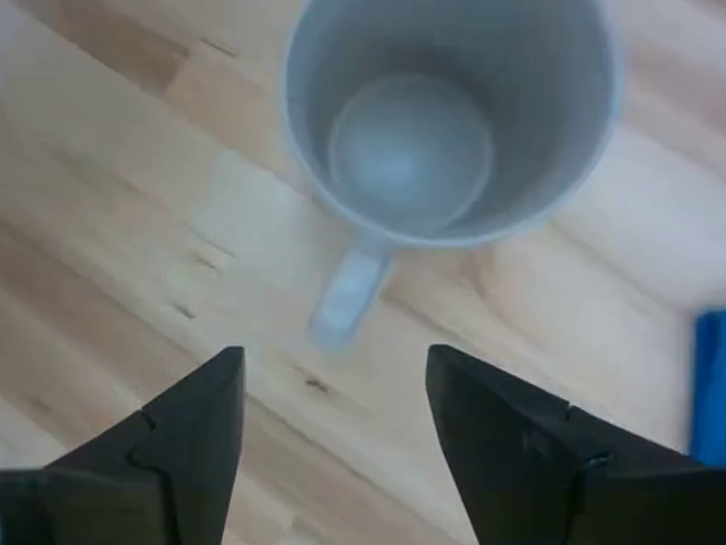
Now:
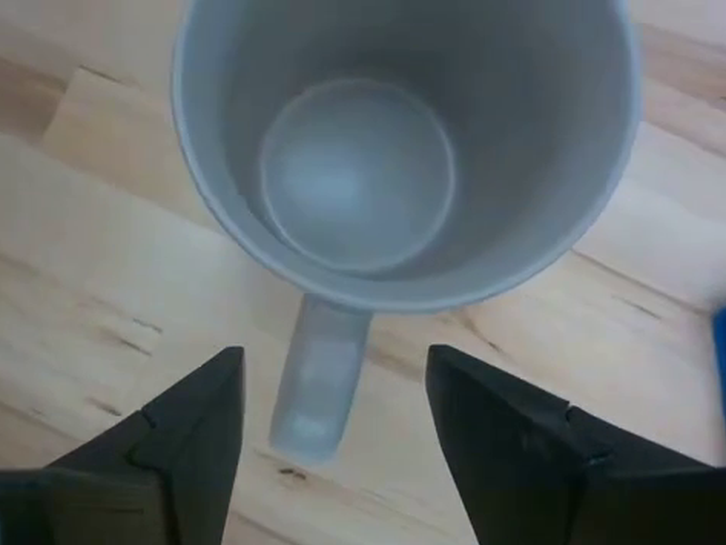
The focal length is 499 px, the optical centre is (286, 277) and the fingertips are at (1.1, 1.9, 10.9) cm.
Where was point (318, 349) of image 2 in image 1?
[346, 267]
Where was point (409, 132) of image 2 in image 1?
[457, 122]
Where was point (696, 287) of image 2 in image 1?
[688, 289]
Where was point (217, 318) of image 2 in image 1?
[279, 253]
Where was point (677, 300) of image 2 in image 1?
[663, 297]
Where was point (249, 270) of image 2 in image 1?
[311, 220]
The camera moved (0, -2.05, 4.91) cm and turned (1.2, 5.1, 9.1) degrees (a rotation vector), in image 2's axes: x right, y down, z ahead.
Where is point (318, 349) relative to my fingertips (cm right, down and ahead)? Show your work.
Match in image 1: (346, 267)
Lens distortion: small
With the camera's turn undone = (346, 267) rotated by (-1.2, -5.1, -9.1) degrees = (300, 272)
Shift in y = 272 − 349 = -77 px
Pixels from centre = 272 − 277 = -5 px
Depth = (focal length × move down − pixels from centre × move ahead) ÷ shift = (499 × (-2.05) − (-5) × 4.91) ÷ (-77) = (-1022.95 − (-24.55)) ÷ (-77) = -998.4 ÷ (-77) = 13.0 cm
Right of the camera = (x − centre x) × depth ÷ focal length = (318 − 286) × 13.0 ÷ 499 = 0.8 cm
Down from the camera = (y − centre y) × depth ÷ focal length = (349 − 277) × 13.0 ÷ 499 = 1.9 cm
From the fingertips = (right, down, depth) − fingertips = (0.8, 1.9, 13.0) − (1.1, 1.9, 10.9) = (-0.3, 0.0, 2.1) cm
Is that point where the fingertips would close? no
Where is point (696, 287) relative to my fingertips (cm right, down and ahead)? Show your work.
Match in image 1: (688, 289)
Lens distortion: small
With the camera's turn undone = (688, 289) rotated by (-1.2, -5.1, -9.1) degrees = (617, 242)
Shift in x = 617 − 696 = -79 px
Pixels from centre = 617 − 286 = 331 px
Depth = (focal length × move right − pixels from centre × move ahead) ÷ shift = (499 × 0 − 331 × 4.91) ÷ (-79) = (0 − 1625.21) ÷ (-79) = -1625.21 ÷ (-79) = 20.6 cm
Right of the camera ≈ 17.1 cm
Down from the camera ≈ 0.4 cm
From the fingertips = (right, down, depth) − fingertips = (17.1, 0.4, 20.6) − (1.1, 1.9, 10.9) = (16.0, -1.5, 9.7) cm
Is that point where the fingertips would close? no
